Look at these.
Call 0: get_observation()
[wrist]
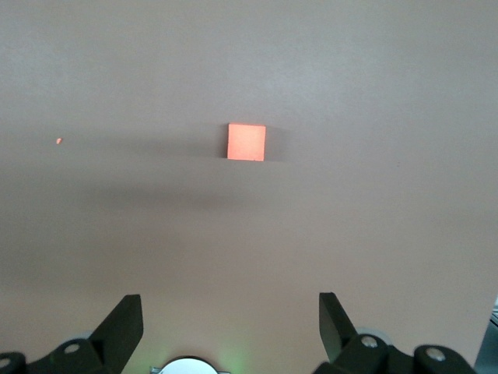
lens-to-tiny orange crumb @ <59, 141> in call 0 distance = 56.5cm
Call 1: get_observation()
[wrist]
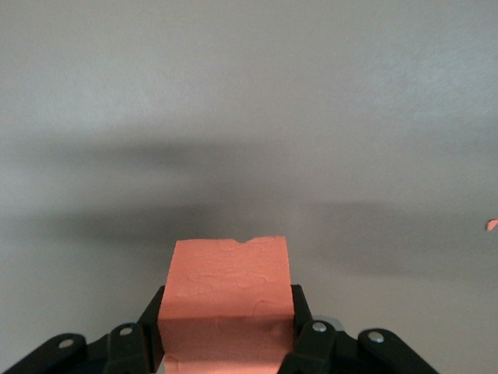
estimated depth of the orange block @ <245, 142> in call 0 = 51.6cm
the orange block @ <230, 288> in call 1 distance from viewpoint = 13.1cm
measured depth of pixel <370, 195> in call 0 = 59.9cm
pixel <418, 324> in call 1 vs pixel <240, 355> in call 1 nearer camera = pixel <240, 355> in call 1
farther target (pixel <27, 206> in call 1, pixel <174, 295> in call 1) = pixel <27, 206> in call 1
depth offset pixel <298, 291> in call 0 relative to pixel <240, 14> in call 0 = 13.4cm
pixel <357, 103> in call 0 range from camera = 55.5cm
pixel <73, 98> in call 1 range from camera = 33.6cm
